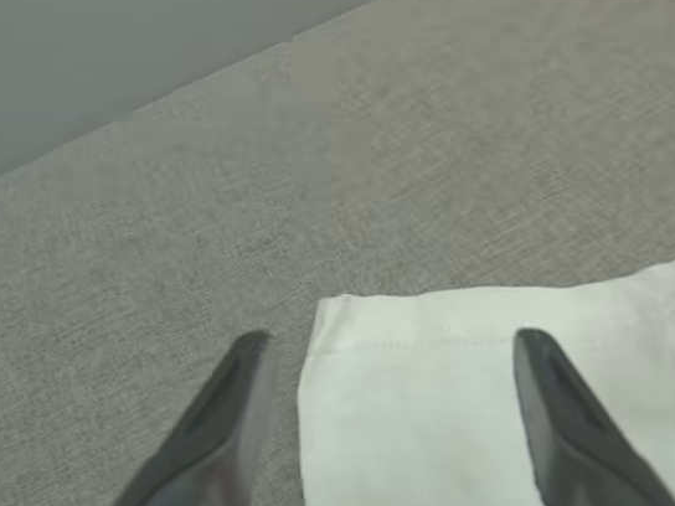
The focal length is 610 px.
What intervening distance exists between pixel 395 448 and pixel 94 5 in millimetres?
389

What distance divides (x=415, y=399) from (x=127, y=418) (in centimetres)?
8.8

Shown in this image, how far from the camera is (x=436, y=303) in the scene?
18.6cm

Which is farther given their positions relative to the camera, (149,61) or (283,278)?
(149,61)

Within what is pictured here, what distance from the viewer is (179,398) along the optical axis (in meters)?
0.18

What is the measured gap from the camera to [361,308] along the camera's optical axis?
18.8 cm

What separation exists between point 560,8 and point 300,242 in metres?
0.15

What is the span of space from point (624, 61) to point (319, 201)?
0.428 ft

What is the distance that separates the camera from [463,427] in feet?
0.54

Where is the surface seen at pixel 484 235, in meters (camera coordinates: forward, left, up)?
(0.200, -0.049, 0.006)

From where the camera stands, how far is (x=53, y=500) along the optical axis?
175 millimetres

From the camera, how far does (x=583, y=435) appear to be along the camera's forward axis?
0.256ft

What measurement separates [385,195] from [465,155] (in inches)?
1.30

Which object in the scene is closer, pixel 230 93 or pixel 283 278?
pixel 283 278

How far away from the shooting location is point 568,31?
248 mm

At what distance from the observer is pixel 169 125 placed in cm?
25.9

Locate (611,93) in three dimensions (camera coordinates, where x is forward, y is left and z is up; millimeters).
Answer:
(225, -102, 59)

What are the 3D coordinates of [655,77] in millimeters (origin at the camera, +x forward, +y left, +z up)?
(226, -119, 66)

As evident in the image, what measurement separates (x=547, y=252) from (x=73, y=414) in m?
0.16

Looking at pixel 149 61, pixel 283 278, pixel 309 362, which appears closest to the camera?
pixel 309 362

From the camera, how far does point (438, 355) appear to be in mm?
176

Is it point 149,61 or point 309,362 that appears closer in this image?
point 309,362

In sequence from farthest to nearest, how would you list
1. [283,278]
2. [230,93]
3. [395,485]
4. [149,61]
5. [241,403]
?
[149,61], [230,93], [283,278], [395,485], [241,403]
